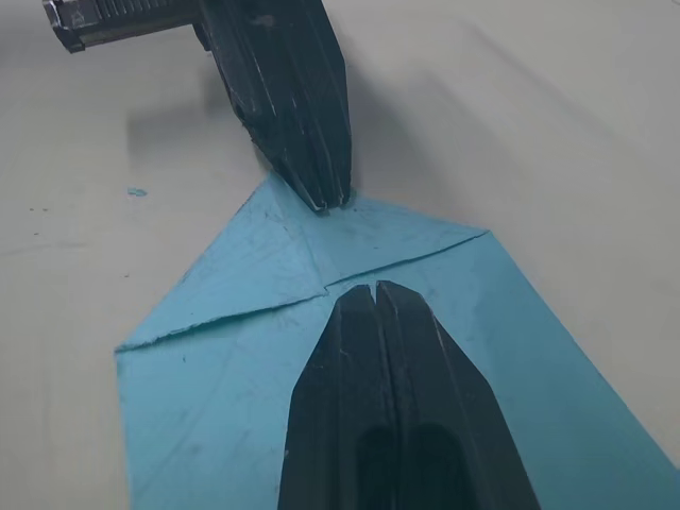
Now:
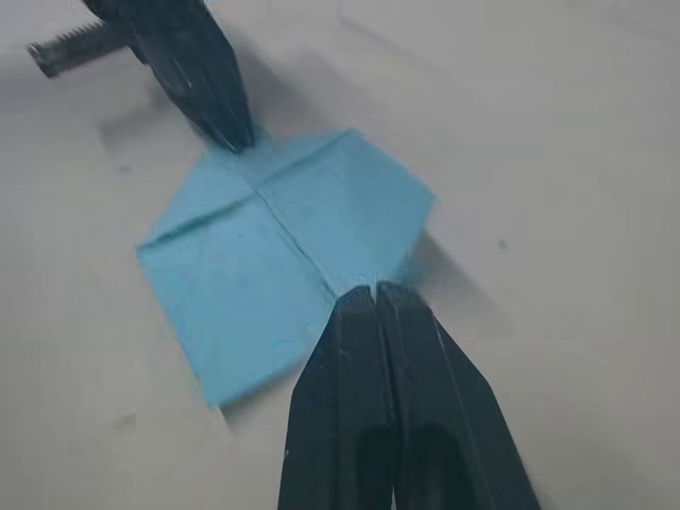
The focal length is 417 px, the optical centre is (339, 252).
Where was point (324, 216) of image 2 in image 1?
hidden
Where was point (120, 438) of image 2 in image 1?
out of view
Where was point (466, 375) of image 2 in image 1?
on the gripper
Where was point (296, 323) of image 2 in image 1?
out of view
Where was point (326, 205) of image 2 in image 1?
hidden
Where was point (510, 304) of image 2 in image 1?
out of view
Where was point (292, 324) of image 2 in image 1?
out of view
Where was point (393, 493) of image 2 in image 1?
on the gripper
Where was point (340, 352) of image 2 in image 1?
on the gripper
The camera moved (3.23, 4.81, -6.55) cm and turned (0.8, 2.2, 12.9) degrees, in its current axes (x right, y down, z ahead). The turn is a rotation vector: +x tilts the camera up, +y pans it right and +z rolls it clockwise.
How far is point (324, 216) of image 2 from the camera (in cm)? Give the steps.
Match in image 1: hidden, so can't triangulate
Estimated depth ≈ 14.8 cm
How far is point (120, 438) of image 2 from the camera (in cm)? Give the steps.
Match in image 1: out of view, so can't triangulate
Estimated depth ≈ 11.3 cm
